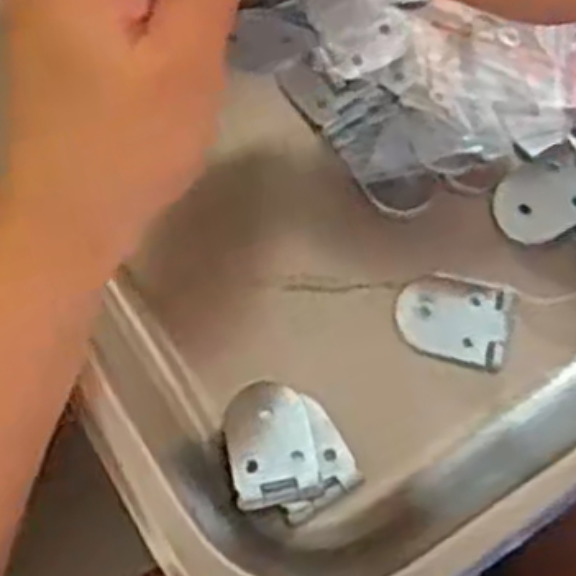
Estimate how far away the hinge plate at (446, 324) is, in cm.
38.3
